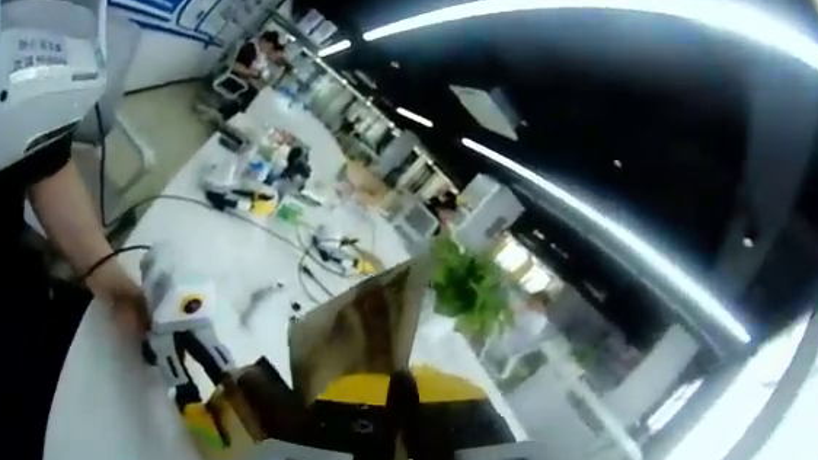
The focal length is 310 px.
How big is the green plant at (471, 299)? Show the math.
Physical span ≈ 28.8 cm
Endpoints: (461, 248), (479, 337)
Apparent span = √((479 - 461)² + (337 - 248)²) = 91 px
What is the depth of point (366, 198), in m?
1.56
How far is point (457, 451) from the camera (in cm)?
6.4
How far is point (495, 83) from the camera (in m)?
3.49
